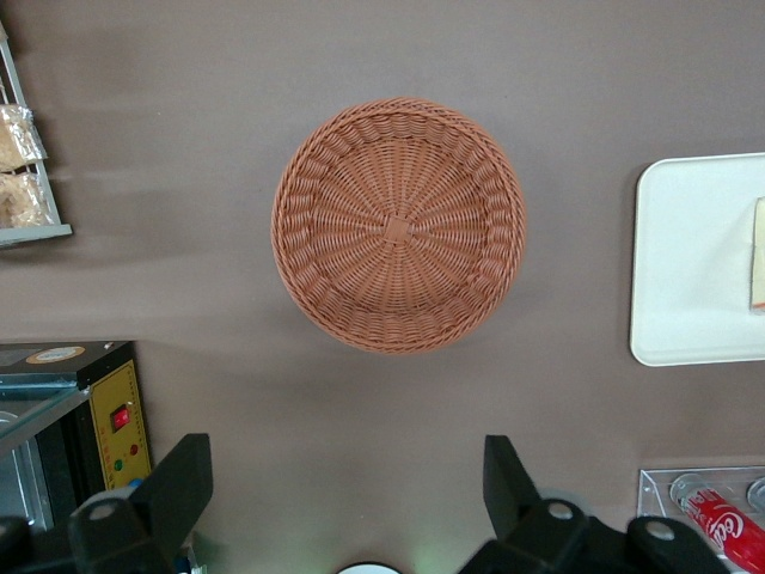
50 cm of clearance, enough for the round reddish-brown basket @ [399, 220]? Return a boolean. True
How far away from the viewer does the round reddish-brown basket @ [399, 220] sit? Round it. About 23 in.
